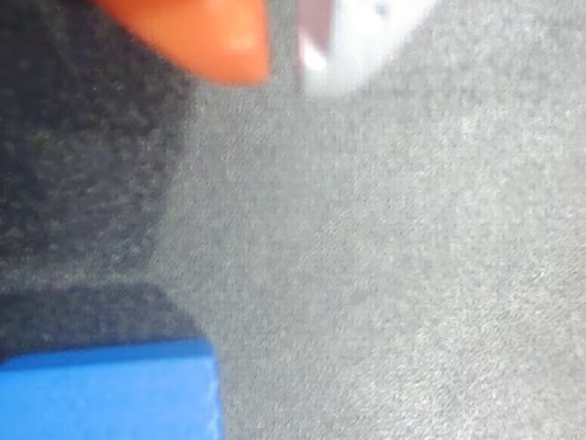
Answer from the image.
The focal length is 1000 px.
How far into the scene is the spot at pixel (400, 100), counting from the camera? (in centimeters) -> The camera is separated from the spot at pixel (400, 100) by 9.2 centimeters.
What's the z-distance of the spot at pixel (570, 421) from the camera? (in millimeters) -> The z-distance from the camera to the spot at pixel (570, 421) is 91 millimeters.
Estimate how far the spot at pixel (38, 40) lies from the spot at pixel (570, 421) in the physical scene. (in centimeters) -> The spot at pixel (570, 421) and the spot at pixel (38, 40) are 6.1 centimeters apart.
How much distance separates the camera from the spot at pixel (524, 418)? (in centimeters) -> The camera is separated from the spot at pixel (524, 418) by 9.1 centimeters.
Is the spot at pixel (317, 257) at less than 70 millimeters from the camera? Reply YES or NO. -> NO.
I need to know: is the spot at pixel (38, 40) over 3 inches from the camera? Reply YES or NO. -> YES.
